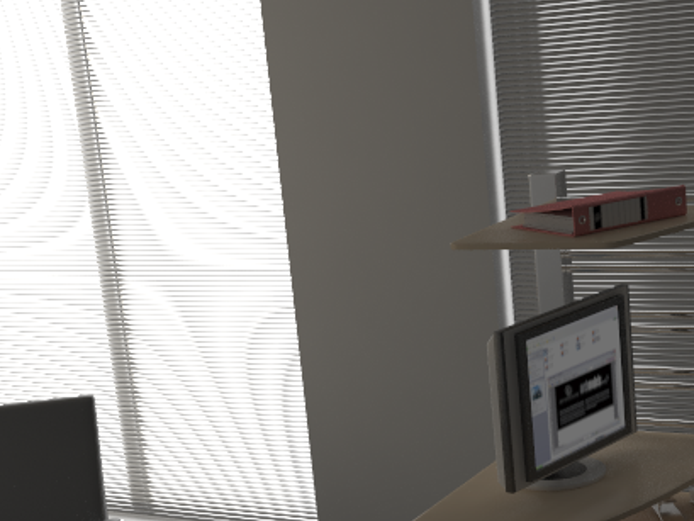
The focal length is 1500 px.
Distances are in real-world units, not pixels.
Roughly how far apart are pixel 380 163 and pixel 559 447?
6.07ft

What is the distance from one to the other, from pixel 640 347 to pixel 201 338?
184 centimetres

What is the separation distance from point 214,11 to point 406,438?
1676 millimetres

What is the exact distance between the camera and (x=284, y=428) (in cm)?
567

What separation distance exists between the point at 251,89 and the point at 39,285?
4.45ft

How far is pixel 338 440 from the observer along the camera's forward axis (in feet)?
17.9

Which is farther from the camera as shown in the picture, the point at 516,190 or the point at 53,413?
the point at 516,190

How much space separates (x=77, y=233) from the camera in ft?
20.1

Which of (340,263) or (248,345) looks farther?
(248,345)

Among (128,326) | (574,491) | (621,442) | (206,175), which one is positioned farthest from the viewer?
(128,326)

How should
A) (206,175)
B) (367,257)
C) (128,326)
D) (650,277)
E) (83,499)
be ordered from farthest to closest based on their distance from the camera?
1. (128,326)
2. (206,175)
3. (367,257)
4. (650,277)
5. (83,499)

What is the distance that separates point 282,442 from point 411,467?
1.91 feet

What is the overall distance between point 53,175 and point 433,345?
179 cm

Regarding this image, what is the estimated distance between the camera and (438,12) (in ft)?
16.2

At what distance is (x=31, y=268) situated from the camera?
6.15m

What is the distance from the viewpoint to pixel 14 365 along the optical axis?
631 cm

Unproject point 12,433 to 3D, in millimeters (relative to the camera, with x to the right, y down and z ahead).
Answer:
(-947, 490, 4203)

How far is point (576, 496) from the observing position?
11.4 feet

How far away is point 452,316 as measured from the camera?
512 centimetres

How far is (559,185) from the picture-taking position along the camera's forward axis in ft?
12.9

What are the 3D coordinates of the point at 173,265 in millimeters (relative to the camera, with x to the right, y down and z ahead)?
(-664, 20, 5755)

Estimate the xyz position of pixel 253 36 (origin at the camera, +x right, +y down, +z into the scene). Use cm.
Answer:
(-33, -79, 538)
